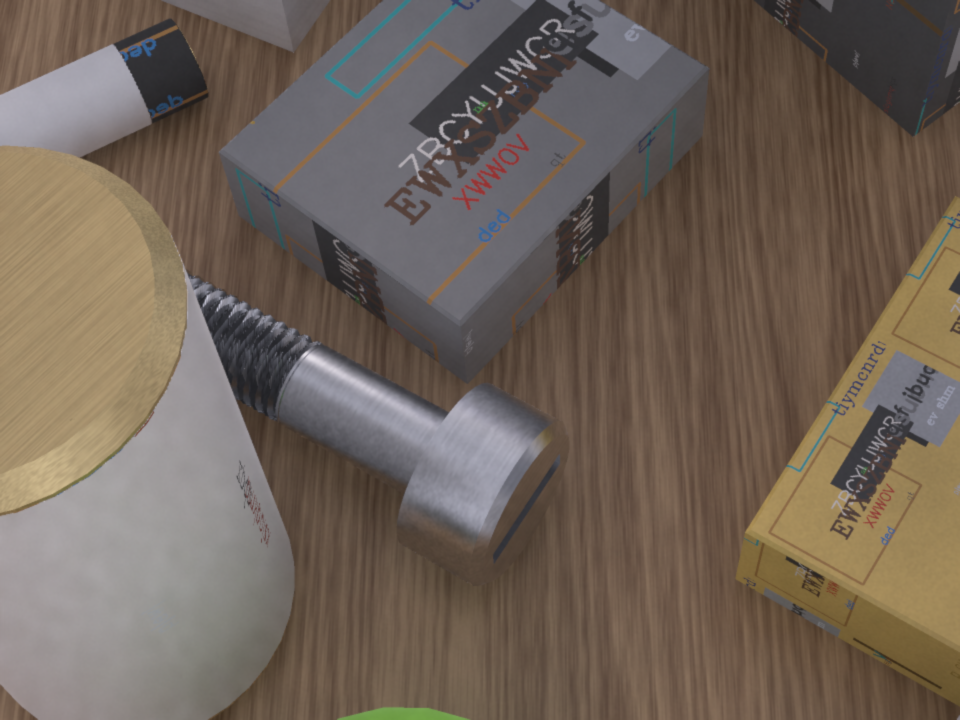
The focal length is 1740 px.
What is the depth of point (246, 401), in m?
0.37
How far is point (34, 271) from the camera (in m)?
0.27
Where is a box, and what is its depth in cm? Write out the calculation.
Location: (466, 159)
Opposite edges: (353, 27), (591, 252)
Size in the image = sqrt((591 - 353)^2 + (252 - 27)^2) = 328 px
True size: about 7.6 cm
Distance = focal length * true size / size in the image = 1740 * 7.6 / 328 = 40.3 cm
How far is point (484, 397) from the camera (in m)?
0.35
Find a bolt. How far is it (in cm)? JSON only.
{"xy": [402, 439], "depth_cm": 35.3}
